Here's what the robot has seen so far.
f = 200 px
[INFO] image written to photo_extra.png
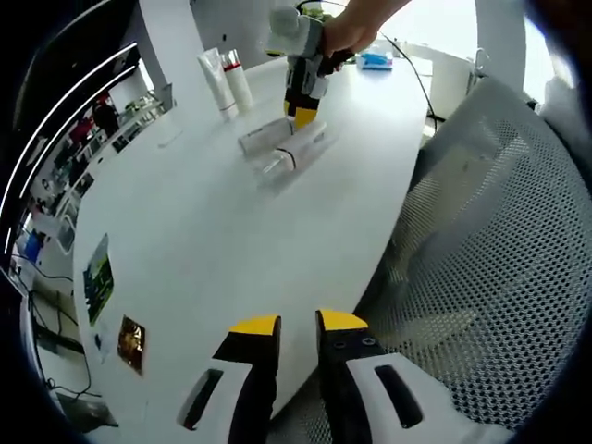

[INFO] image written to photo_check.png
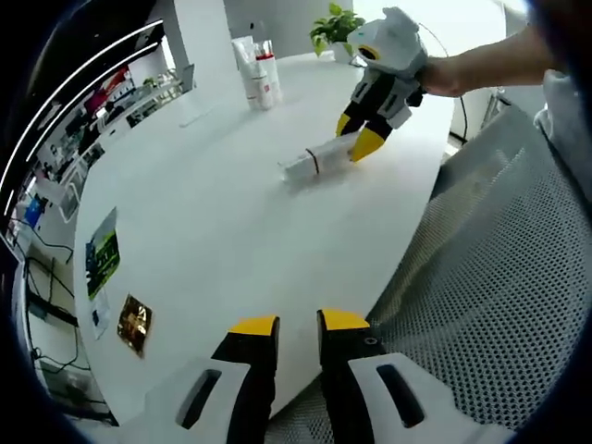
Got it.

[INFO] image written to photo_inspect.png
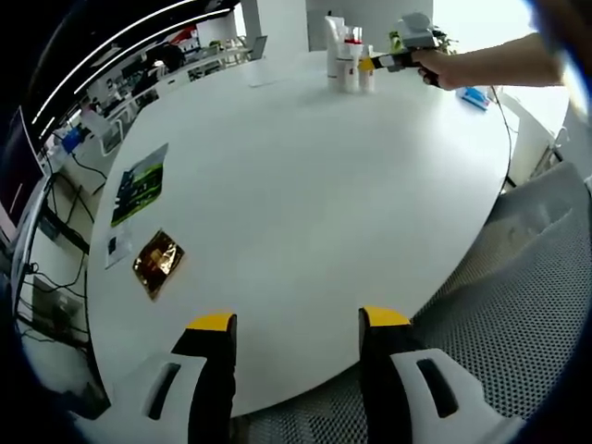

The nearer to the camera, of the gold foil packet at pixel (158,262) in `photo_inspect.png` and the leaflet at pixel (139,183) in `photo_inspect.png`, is the gold foil packet.
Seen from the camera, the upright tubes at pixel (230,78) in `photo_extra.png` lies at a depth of 332mm.
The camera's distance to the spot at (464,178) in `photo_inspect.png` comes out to 199mm.
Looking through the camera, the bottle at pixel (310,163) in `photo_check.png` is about 221mm away.
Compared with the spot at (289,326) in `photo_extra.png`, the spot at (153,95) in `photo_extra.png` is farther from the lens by 1733mm.
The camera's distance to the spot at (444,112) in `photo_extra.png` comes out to 1473mm.
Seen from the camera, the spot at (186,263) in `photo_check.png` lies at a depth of 184mm.
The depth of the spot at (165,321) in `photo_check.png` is 146mm.
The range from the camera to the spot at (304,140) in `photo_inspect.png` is 252mm.
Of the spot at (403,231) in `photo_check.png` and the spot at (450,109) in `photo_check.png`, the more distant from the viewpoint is the spot at (450,109) in `photo_check.png`.
